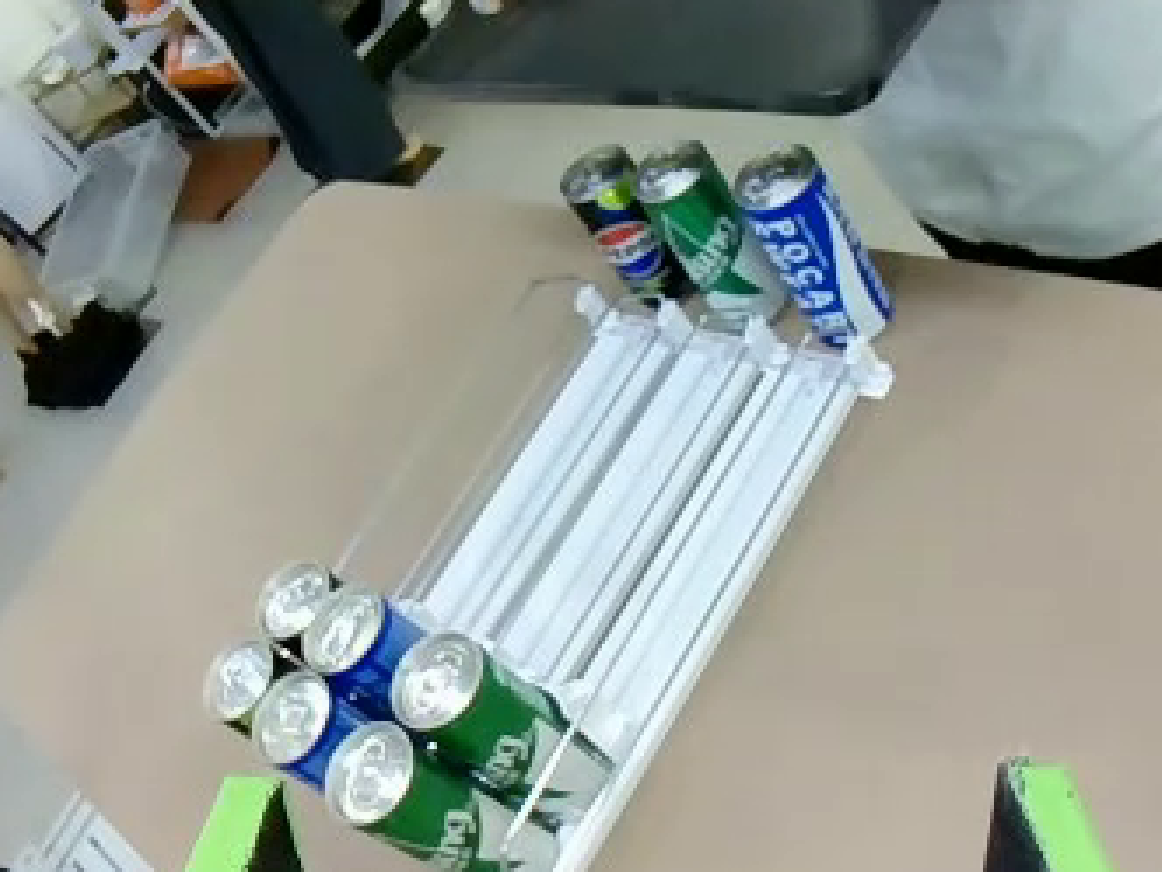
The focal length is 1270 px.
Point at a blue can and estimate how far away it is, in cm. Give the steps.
Pixel: (358, 642)
Endpoints: (337, 687), (391, 605)
Size in the image = sqrt((391 - 337)**2 + (687 - 605)**2) = 98 px
Real size ~ 5.0 cm
Distance from the camera = focal length * real size / size in the image = 1270 * 5.0 / 98 = 64.8 cm
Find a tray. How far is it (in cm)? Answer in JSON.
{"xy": [792, 5], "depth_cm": 65.8}
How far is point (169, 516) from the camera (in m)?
1.02
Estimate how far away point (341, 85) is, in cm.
265.2
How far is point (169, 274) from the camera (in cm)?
321.6
